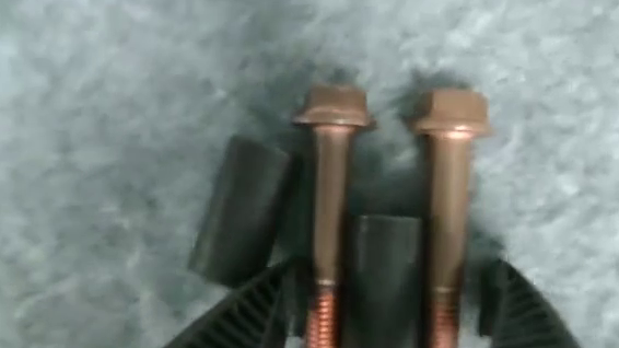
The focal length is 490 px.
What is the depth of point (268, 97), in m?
0.126
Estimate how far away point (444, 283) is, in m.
0.111
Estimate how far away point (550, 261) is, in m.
0.117
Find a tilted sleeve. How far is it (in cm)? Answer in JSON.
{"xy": [242, 210], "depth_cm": 11.2}
